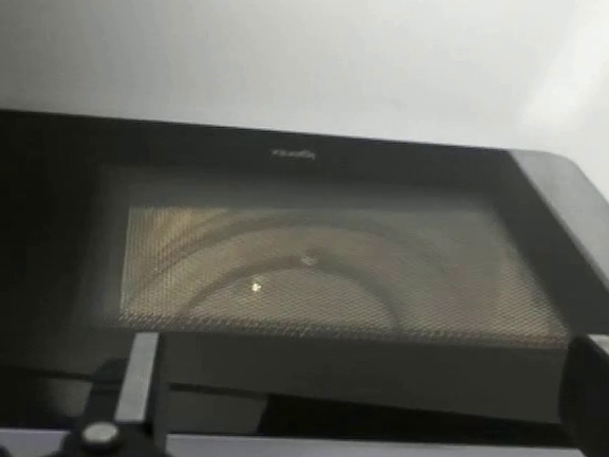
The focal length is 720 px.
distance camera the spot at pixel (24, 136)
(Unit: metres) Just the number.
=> 0.406
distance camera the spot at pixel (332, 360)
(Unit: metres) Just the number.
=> 0.295
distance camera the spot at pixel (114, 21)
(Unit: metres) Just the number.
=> 0.413
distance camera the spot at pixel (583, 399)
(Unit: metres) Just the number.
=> 0.158
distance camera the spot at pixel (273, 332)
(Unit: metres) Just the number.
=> 0.304
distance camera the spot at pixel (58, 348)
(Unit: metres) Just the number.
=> 0.275
